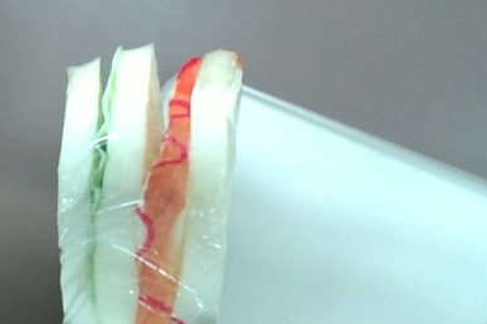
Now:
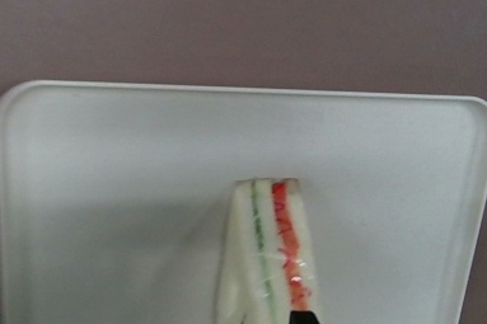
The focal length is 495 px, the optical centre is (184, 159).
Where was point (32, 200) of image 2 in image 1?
hidden
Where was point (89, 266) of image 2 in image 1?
hidden
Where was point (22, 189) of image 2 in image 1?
hidden
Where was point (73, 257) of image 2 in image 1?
hidden
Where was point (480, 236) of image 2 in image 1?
out of view
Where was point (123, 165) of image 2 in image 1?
[245, 163]
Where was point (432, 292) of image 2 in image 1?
out of view
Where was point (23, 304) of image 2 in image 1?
hidden
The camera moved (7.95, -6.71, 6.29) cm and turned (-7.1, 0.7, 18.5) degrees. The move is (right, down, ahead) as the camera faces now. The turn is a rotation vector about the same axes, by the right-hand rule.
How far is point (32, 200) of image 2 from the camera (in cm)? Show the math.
In image 1: hidden, so can't triangulate
Depth ≈ 34.5 cm
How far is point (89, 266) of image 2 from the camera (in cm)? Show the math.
In image 1: hidden, so can't triangulate
Depth ≈ 36.4 cm
